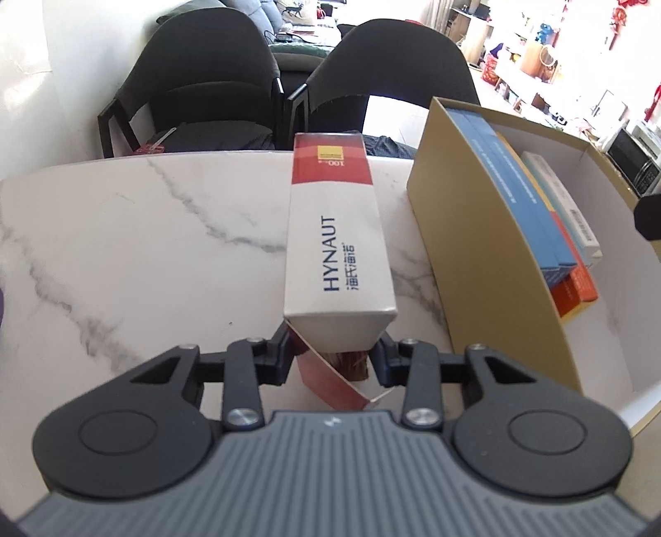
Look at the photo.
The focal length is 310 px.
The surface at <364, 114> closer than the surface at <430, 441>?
no
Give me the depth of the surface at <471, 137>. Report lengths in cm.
21.3 cm
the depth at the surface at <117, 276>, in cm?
22.4 cm
